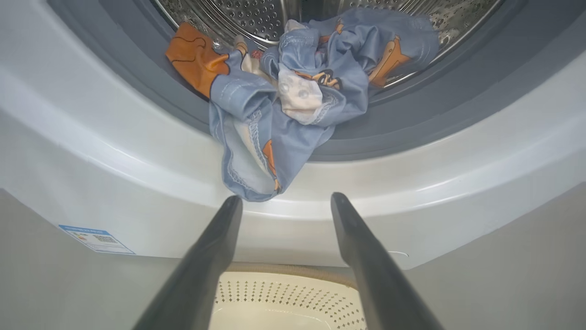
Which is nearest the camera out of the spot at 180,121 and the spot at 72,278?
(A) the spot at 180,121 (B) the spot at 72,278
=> A
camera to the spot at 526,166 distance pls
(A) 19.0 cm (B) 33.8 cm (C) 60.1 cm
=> A
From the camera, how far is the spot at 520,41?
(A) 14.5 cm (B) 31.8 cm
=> A
